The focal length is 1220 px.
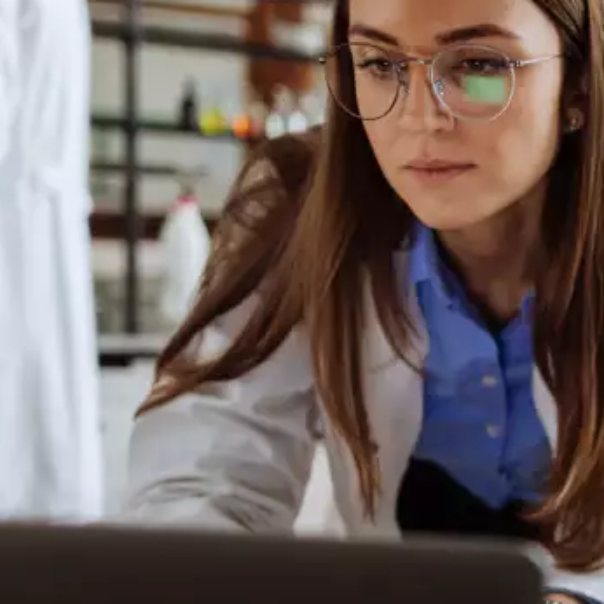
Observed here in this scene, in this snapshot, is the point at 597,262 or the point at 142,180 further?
the point at 142,180

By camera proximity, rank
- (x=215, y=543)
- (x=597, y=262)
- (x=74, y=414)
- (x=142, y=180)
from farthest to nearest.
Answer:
(x=142, y=180) > (x=74, y=414) > (x=597, y=262) > (x=215, y=543)

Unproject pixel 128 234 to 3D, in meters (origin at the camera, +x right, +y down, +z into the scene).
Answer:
(-0.34, -0.13, 2.40)

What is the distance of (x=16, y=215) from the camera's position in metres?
1.60

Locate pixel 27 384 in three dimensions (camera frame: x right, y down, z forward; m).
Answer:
(-0.36, 0.11, 1.62)

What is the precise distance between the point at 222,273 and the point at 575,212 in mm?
304

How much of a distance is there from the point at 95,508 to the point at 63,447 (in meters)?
0.14

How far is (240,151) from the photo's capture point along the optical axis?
10.1 feet

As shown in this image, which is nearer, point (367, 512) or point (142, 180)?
point (367, 512)

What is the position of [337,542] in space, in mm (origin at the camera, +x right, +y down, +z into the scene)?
(12, 83, 416)

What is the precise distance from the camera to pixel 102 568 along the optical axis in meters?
0.42

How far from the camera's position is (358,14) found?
915mm

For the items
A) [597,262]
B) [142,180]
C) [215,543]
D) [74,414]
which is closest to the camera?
[215,543]

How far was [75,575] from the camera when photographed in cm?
42

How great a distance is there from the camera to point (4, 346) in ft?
5.22

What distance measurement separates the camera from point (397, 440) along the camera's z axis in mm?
1076

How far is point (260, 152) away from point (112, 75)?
2.51m

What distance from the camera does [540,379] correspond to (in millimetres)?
1028

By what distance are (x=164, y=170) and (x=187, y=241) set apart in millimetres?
579

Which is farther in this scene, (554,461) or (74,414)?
(74,414)

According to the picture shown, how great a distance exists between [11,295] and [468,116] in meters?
0.89

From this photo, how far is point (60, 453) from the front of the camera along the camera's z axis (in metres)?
1.66

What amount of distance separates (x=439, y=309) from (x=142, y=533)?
0.67 m
